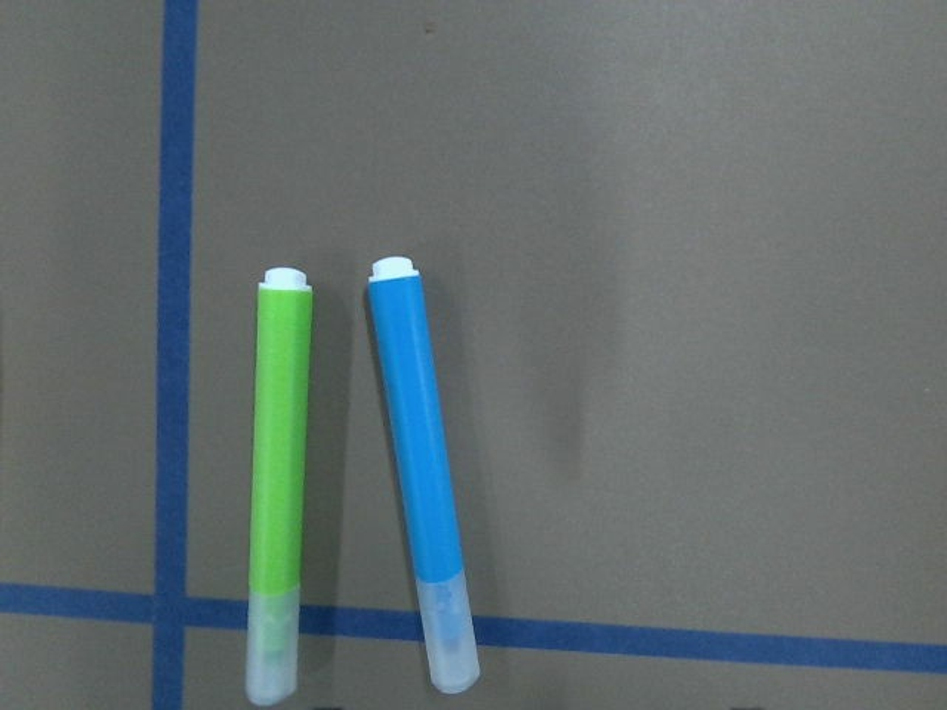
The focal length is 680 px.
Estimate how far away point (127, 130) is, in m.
0.205
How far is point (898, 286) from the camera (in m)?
0.211
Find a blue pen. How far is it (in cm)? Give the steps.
Position in the image: (395, 295)
Edges: (400, 478), (448, 471)
Size in the image = √((448 − 400)² + (478 − 471)²) = 49 px
True size ≈ 1.5 cm
Distance = focal length × true size ÷ size in the image = 680 × 1.5 ÷ 49 = 20.8 cm
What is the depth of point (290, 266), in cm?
20.9
